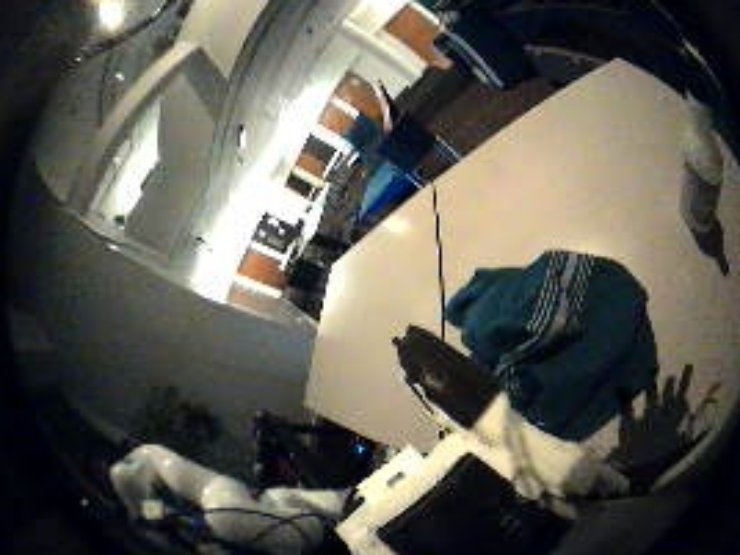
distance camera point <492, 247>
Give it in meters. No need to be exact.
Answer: Depth: 0.42 m.
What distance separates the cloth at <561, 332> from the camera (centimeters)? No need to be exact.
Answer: The cloth at <561, 332> sits about 18 cm away.
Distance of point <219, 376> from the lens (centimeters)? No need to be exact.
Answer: Looks like 161 cm.
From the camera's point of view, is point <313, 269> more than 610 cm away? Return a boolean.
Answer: false
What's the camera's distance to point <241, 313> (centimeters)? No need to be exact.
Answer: Point <241, 313> sits about 182 cm away.
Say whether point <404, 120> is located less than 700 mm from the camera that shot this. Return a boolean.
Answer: false
